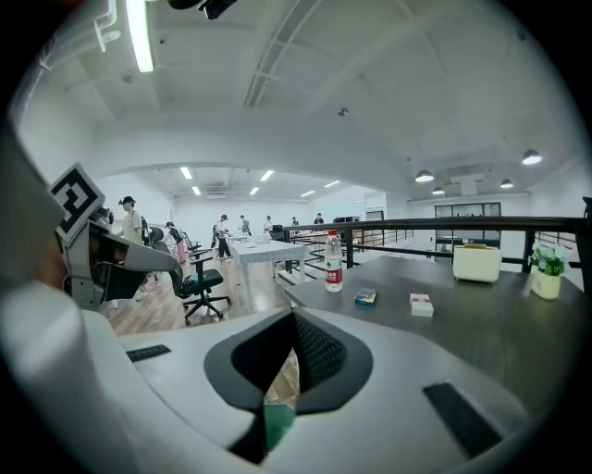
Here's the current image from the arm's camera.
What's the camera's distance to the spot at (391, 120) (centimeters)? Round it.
About 196 centimeters.

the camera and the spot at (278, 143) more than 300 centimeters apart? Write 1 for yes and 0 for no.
0

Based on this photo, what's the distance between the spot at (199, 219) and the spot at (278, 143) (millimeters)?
About 4422 millimeters.

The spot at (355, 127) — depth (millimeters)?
It's 2328 millimeters away.

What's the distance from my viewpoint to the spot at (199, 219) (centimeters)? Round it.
Roughly 481 centimeters.

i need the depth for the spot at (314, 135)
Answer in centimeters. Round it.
The spot at (314, 135) sits about 234 centimeters away.

